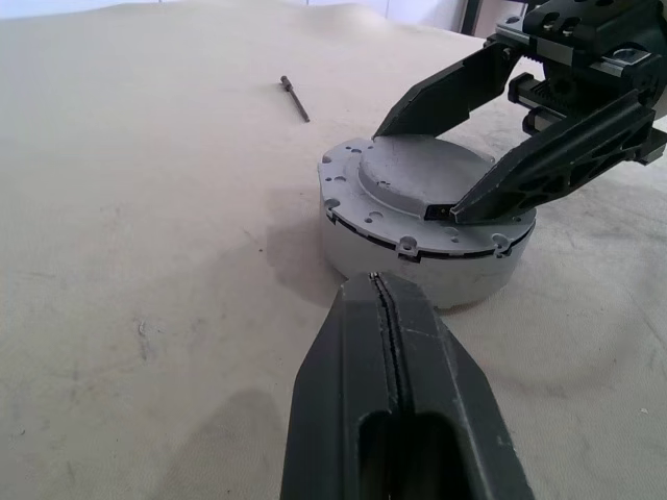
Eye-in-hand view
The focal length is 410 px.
Let me know how far beyond the spot at (434, 200) the spot at (391, 139) sits along the viewing direction. Give it in cm. Number only.

3.9

For this image, determine the depth of the spot at (567, 168). Give it in cm. Number only.

13.0

Find the distance between the spot at (279, 128) and the camera. Give it in cm. Number only.

24.8

How far does the spot at (424, 345) lie from the point of view of this shot (cm)? Number only.

6.4

Looking at this photo, what's the depth of the spot at (329, 107) (cm)? Number only.

28.0

Let me know the depth of the spot at (99, 458). Give it in cm. Number only.

9.6

What's the distance between the spot at (567, 168) and the spot at (424, 345) (cm)? Number only.

10.0

